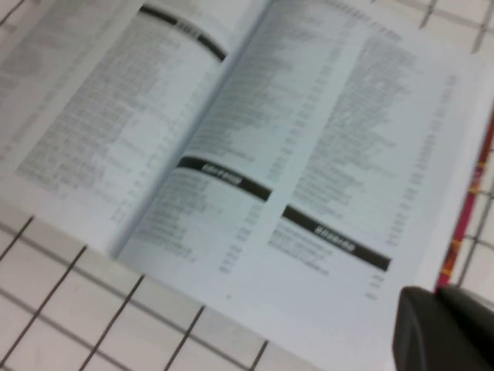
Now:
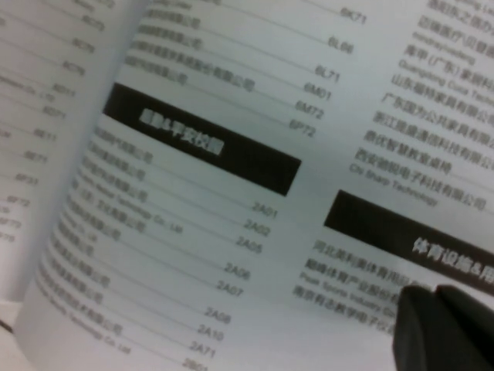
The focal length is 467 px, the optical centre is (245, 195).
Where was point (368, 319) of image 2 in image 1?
[298, 258]
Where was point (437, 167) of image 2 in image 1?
[323, 200]
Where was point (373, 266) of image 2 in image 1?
[300, 235]
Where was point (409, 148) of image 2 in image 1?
[313, 192]
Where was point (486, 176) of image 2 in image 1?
[343, 206]
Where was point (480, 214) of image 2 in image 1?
[340, 220]
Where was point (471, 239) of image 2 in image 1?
[337, 230]
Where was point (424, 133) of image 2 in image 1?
[319, 186]
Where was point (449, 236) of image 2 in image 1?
[329, 227]
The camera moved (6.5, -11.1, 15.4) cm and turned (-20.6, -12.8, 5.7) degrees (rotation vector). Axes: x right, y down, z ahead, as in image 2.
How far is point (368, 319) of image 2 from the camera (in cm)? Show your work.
Same point in image 1: (298, 258)
Lens distortion: small
Corrected for the turn = (298, 258) rotated by (20.6, 12.8, -5.7) degrees = (409, 75)
Parallax in y = 75 - 319 = -244 px
Pixels from centre = 75 - 195 = -120 px
Depth = (focal length * move down - pixels from centre * move ahead) / parallax = (467 * (-11.1) - (-120) * 15.4) / (-244) = (-5183.7 - (-1848)) / (-244) = -3335.7 / (-244) = 13.7 cm
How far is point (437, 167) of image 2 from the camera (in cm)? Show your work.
Same point in image 1: (323, 200)
Lens distortion: small
Corrected for the turn = (323, 200) rotated by (20.6, 12.8, -5.7) degrees = (438, 4)
Parallax in y = 4 - 167 = -163 px
Pixels from centre = 4 - 195 = -191 px
Depth = (focal length * move down - pixels from centre * move ahead) / parallax = (467 * (-11.1) - (-191) * 15.4) / (-163) = (-5183.7 - (-2941.4)) / (-163) = -2242.3 / (-163) = 13.8 cm
